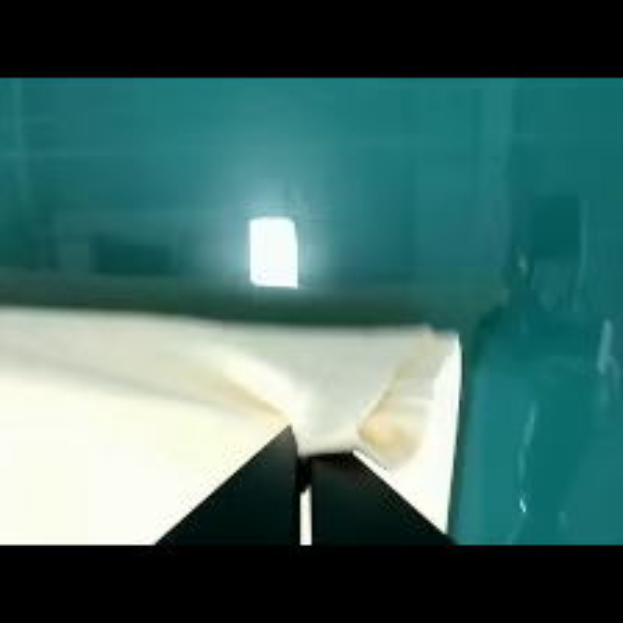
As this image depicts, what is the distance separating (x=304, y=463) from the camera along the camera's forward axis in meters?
0.145

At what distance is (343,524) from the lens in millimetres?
111

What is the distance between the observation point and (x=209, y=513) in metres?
0.115
